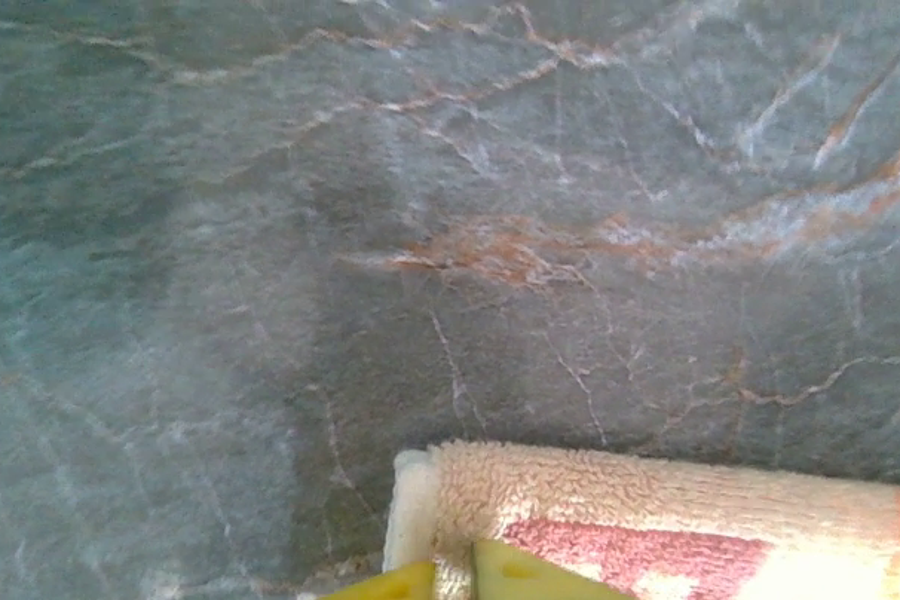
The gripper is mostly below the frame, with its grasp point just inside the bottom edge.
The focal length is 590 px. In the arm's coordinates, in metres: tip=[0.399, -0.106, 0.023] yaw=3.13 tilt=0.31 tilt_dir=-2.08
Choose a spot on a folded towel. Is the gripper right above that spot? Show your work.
Folded towel: pixel (676, 520)
Spot straight below the gripper: (445, 543)
Gap right in the picture ≈ 0.039 m
Gap up in the picture ≈ 0.004 m
Picture right, in the arm's axes = (cos(yaw), sin(yaw)) = (cos(3.13), sin(3.13)) = (-1.000, 0.012)
Picture up, in the arm's axes = (-sin(yaw), cos(yaw)) = (-0.012, -1.000)
Move = gap right * picture right + gap up * picture up = 0.039 * (-1.000, 0.012) + 0.004 * (-0.012, -1.000) = (-0.039, -0.004) m
Target = tip + move = (0.399, -0.106) + (-0.039, -0.004) = (0.360, -0.110) m
Distance to move = sqrt((-0.039)^2 + (-0.004)^2) = 0.039 m
Lined up (within 0.02 m)? 0.039 >= 0.02, so no
